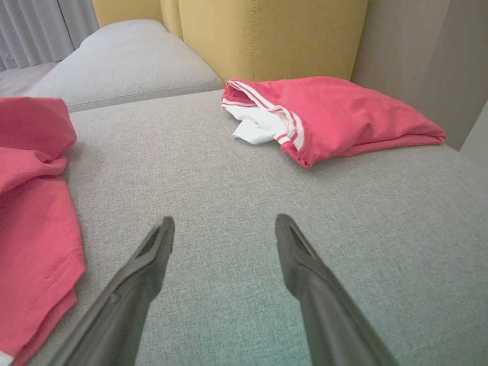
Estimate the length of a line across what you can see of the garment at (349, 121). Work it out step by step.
Physical span ≈ 21.8 cm
Edges: (239, 124), (427, 119)
Apparent span = √((427 - 239)² + (124 - 119)²) = 188 px
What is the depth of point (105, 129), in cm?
31.8
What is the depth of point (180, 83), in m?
0.632
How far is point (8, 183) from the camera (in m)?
0.180
